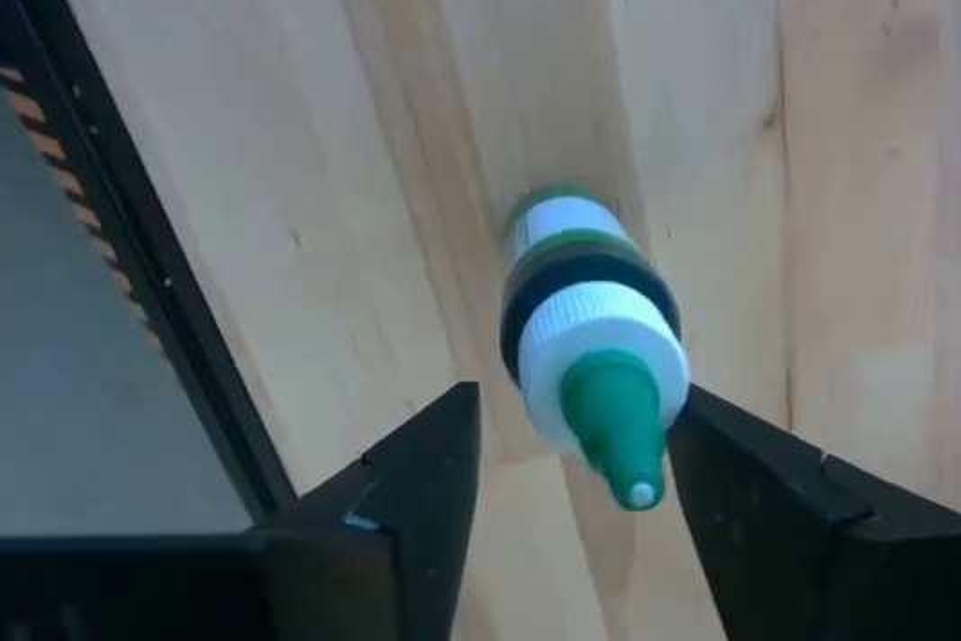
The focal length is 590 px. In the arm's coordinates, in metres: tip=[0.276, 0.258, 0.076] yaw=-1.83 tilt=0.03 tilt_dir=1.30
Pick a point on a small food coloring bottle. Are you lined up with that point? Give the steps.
Small food coloring bottle: at (591, 361)
Spot straight below the gripper: (572, 283)
Error right in the image ≈ -0.001 m
Error up in the image ≈ 0.020 m (measured in the arm's xy plane; from this camera angle, the point appears below the landing spot)
Image right, in the arm's axes = (cos(yaw), sin(yaw)) = (cos(-1.83), sin(-1.83)) = (-0.256, -0.967)
Image up, in the arm's axes = (-sin(yaw), cos(yaw)) = (0.967, -0.256)
Move = error right × image right + error up × image up = -0.001 × (-0.256, -0.967) + 0.020 × (0.967, -0.256) = (0.020, -0.004) m
Target = tip + move = (0.276, 0.258) + (0.020, -0.004) = (0.296, 0.254) m
Length of the move = √(0.020² + (-0.004)²) = 0.02040 m
Lined up (within 0.02 m)? 0.02040 ≥ 0.02, so no
